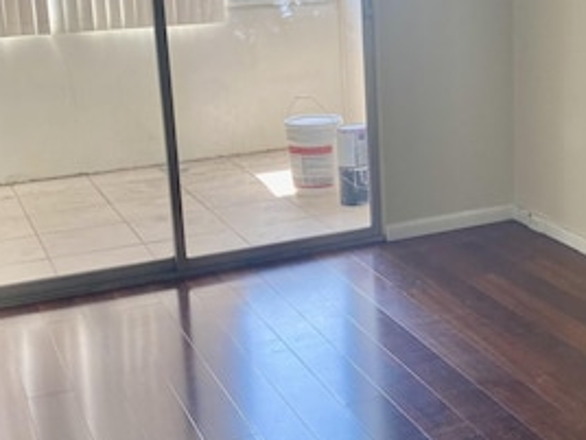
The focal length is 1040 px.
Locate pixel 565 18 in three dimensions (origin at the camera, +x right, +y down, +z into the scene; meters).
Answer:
(1.22, -0.91, 4.54)

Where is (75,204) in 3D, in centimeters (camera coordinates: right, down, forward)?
(-92, -7, 461)

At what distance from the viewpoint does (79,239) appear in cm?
467

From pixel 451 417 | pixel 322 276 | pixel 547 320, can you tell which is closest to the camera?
pixel 451 417

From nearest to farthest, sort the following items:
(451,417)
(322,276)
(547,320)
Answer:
(451,417) → (547,320) → (322,276)

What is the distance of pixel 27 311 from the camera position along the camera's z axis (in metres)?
4.49

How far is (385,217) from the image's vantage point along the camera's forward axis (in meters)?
5.00

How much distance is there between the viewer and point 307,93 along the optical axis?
15.7 feet

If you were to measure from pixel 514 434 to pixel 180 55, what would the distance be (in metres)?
2.32

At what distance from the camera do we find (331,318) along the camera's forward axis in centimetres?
413

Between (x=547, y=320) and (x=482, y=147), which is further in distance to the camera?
(x=482, y=147)

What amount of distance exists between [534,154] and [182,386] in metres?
2.22

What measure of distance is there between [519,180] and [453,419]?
2189mm

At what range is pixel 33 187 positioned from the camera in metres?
4.52

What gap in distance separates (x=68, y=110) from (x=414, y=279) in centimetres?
161

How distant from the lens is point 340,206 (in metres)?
5.03

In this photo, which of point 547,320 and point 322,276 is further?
point 322,276

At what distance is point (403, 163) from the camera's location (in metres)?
4.96

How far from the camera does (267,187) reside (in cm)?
489

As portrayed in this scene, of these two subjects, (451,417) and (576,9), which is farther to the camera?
(576,9)

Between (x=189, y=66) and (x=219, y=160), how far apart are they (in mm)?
452

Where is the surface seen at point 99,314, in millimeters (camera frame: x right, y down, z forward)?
(-775, 379, 4403)

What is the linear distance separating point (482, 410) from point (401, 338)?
66 cm
